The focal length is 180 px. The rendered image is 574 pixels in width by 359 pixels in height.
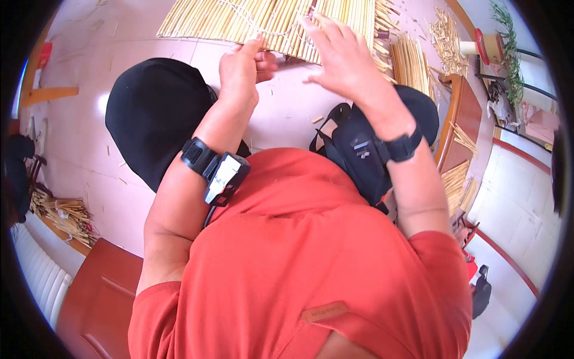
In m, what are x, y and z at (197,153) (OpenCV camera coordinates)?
(-0.108, -0.023, 0.206)

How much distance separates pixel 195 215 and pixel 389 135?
0.28m

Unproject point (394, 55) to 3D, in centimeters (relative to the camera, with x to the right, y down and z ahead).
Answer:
(48.2, -51.6, 59.0)

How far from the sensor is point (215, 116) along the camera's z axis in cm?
21.1

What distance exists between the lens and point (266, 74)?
0.884 ft

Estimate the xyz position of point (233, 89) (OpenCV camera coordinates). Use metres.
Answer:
(-0.066, -0.102, 0.207)

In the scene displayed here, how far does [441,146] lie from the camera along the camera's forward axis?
0.72 m

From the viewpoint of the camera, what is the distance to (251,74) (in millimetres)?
214

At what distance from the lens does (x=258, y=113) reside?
612 mm

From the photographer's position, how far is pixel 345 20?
242 millimetres

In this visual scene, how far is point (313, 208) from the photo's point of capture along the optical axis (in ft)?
0.74

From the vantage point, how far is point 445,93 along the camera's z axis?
2.486ft

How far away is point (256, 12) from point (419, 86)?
842 mm

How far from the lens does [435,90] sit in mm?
733

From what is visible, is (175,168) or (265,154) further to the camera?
(265,154)

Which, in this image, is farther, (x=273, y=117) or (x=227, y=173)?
(x=273, y=117)

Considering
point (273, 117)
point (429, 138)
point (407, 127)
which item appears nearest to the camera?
point (407, 127)

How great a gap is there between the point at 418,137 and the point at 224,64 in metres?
0.29

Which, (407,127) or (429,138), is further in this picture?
(429,138)

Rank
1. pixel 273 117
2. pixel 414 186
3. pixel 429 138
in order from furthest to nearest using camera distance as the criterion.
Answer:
pixel 273 117 > pixel 429 138 > pixel 414 186

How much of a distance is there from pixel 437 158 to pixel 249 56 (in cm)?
100.5

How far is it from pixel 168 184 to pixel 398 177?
32.9 centimetres

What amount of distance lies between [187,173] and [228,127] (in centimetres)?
7.9
